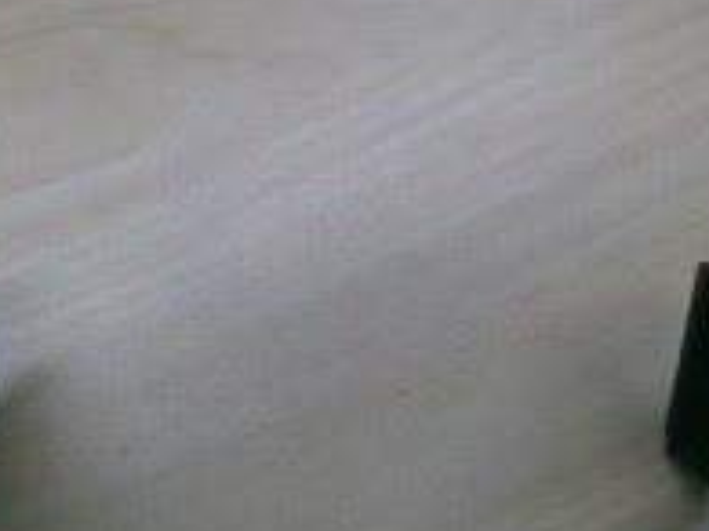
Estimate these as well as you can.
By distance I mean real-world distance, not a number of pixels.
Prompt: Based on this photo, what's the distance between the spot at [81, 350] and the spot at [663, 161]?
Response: about 9.3 cm

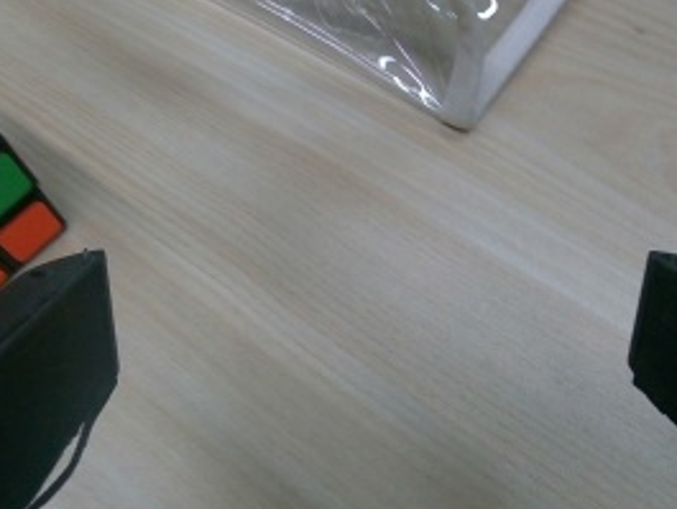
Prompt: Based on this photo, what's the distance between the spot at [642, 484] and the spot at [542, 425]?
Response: about 2.4 cm

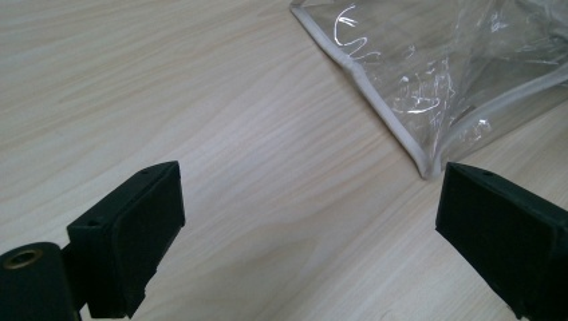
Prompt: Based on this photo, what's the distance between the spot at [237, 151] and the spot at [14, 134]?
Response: about 15.3 cm

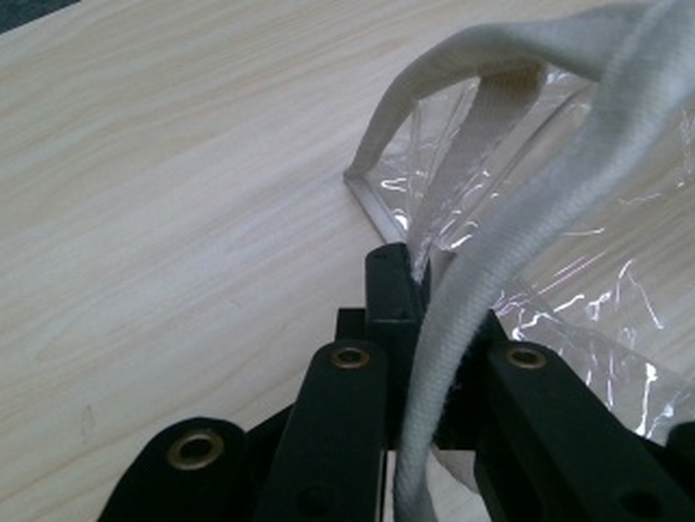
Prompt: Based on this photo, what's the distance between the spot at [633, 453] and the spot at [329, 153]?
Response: about 22.1 cm

